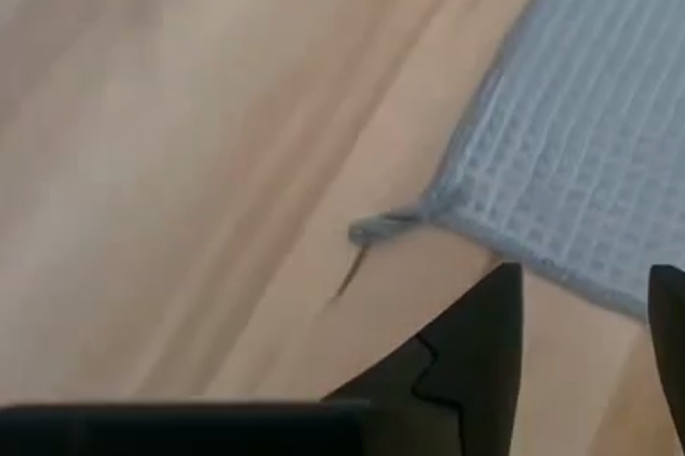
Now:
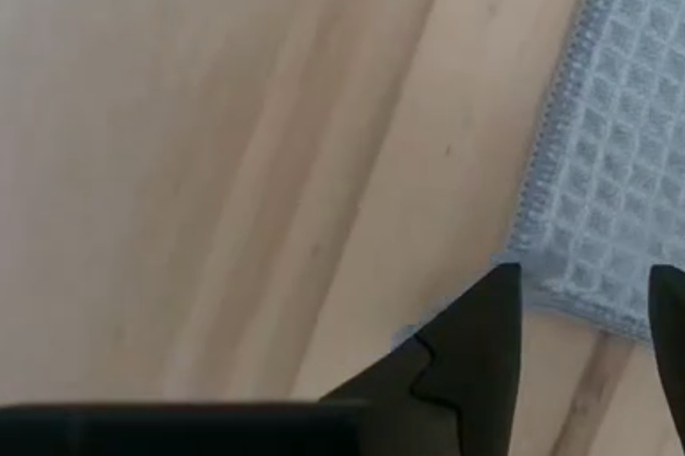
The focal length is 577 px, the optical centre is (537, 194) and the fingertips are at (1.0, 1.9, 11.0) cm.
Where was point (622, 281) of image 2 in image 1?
[503, 210]
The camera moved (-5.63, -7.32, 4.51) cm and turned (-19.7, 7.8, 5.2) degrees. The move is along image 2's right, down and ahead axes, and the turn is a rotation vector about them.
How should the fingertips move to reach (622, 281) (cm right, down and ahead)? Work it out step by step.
In image 1: (503, 210)
Lens distortion: small
Without the rotation = (503, 210) rotated by (19.7, -7.8, -5.2) degrees = (411, 11)
Disparity in y = 11 - 281 = -270 px
Pixels from centre = 11 - 194 = -183 px
Depth = (focal length · move down - pixels from centre · move ahead) / disparity = (577 · (-7.32) - (-183) · 4.51) / (-270) = (-4223.64 - (-825.33)) / (-270) = -3398.31 / (-270) = 12.6 cm
Right of the camera = (x - centre x) · depth / focal length = (622 - 537) · 12.6 / 577 = 1.9 cm
Down from the camera = (y - centre y) · depth / focal length = (281 - 194) · 12.6 / 577 = 1.9 cm
From the fingertips = (right, down, depth) - fingertips = (1.9, 1.9, 12.6) - (1.0, 1.9, 11.0) = (0.9, 0.0, 1.6) cm
Between the fingers? no
